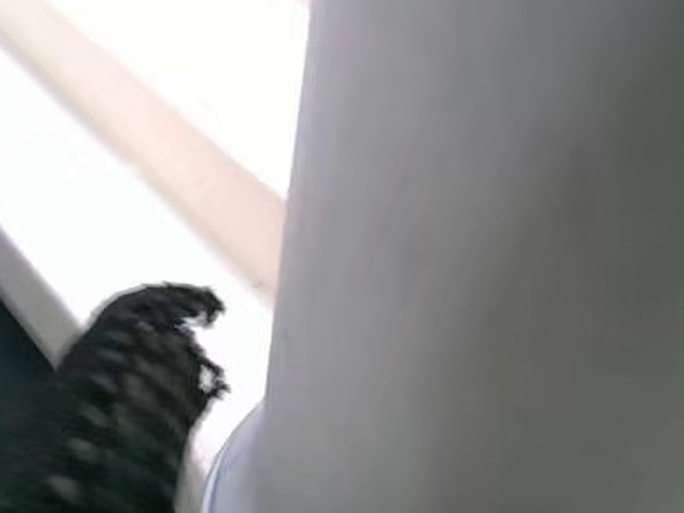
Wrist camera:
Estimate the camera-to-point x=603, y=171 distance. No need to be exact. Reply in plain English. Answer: The depth is 0.05 m.
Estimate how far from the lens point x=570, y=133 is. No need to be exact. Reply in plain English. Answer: Looks like 0.05 m.
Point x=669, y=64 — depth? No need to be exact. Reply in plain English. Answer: It's roughly 0.05 m from the lens.
